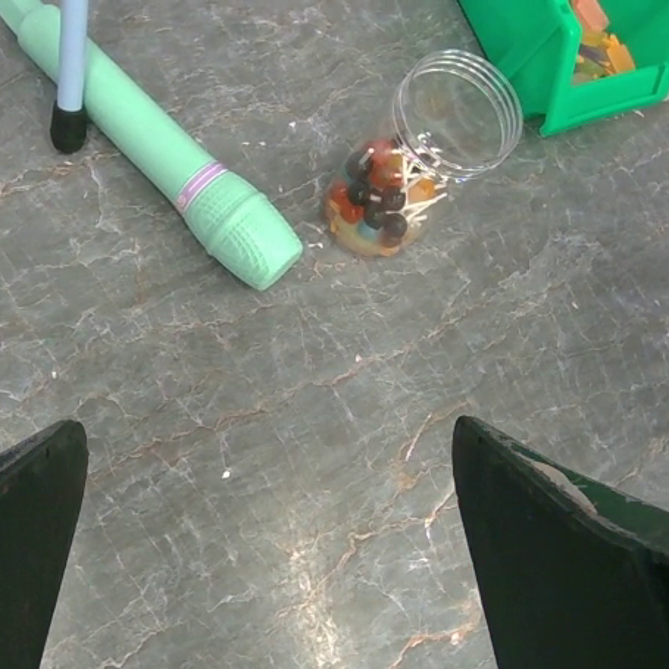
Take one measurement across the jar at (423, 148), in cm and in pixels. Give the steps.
True span ~ 12.5 cm
Endpoints: (334, 238), (500, 72)
Span in pixels = sqrt((500 - 334)**2 + (238 - 72)**2) = 235 px
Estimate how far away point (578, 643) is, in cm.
8.8
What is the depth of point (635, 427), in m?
0.43
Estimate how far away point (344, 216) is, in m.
0.37
